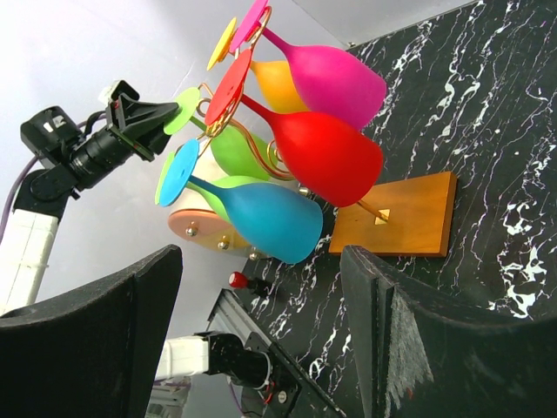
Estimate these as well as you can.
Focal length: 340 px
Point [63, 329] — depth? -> 63 mm
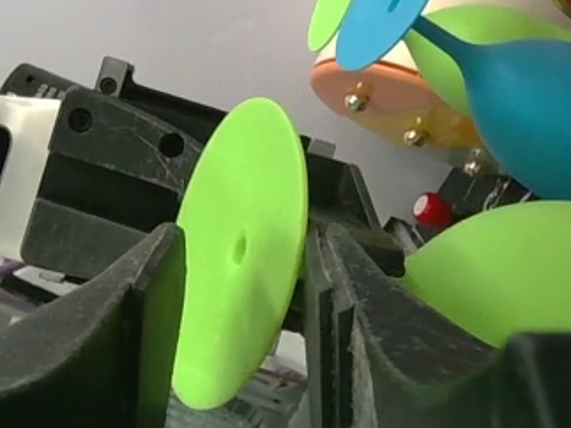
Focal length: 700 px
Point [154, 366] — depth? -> 97 mm
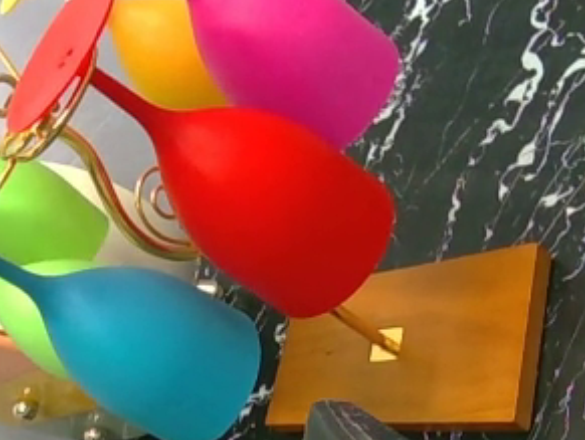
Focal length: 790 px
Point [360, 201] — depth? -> 370 mm
